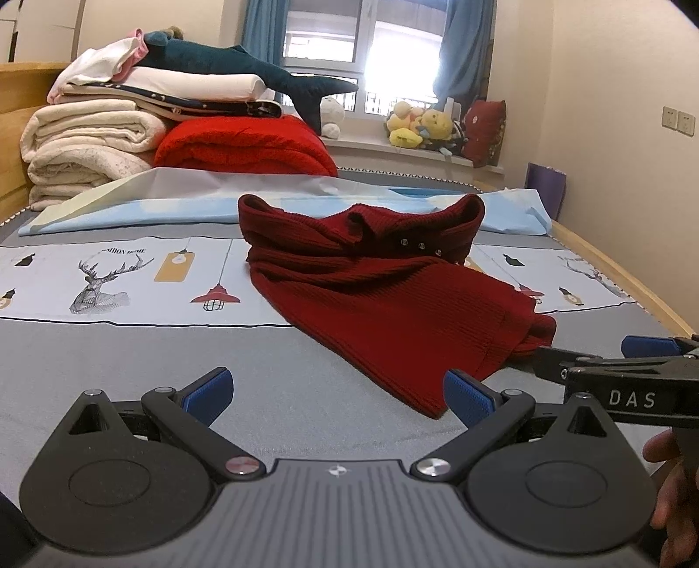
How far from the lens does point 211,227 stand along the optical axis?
735mm

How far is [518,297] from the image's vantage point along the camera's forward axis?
0.48 metres

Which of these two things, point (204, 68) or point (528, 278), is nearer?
point (528, 278)

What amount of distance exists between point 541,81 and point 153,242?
6.383 ft

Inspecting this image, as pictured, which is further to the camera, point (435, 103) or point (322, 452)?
point (435, 103)

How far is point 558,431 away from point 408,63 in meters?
2.49

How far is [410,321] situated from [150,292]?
43.5cm

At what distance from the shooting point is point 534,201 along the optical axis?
1042 mm

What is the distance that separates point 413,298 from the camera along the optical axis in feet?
1.65

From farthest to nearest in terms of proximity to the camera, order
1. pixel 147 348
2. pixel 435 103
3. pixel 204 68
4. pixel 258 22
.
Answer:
1. pixel 435 103
2. pixel 258 22
3. pixel 204 68
4. pixel 147 348

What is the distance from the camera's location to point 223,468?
0.189 ft

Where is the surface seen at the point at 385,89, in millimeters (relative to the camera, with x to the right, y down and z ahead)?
(314, -1448, 1958)

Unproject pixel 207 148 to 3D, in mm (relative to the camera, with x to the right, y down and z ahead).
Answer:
(-372, -404, 788)

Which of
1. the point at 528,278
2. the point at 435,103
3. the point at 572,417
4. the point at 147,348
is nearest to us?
the point at 572,417

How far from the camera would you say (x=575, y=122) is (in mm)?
1138

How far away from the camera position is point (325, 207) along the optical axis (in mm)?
875

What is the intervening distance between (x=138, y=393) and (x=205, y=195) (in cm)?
67.2

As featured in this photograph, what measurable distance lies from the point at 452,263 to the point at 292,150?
56.0cm

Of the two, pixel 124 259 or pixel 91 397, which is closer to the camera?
pixel 91 397

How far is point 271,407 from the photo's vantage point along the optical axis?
1.121ft

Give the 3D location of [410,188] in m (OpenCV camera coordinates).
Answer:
(0.266, -0.404, 1.186)

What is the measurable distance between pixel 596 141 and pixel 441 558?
5.683 feet

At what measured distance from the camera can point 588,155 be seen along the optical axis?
3.643ft
